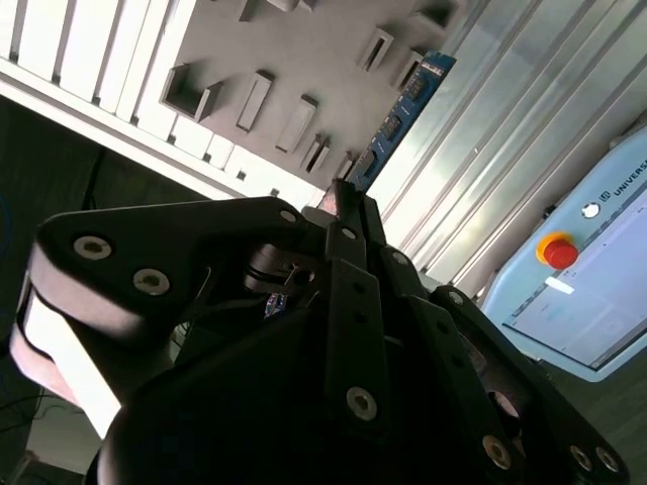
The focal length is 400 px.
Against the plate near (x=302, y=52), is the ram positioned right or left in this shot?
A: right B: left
A

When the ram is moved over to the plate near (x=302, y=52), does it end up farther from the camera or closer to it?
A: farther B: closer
A

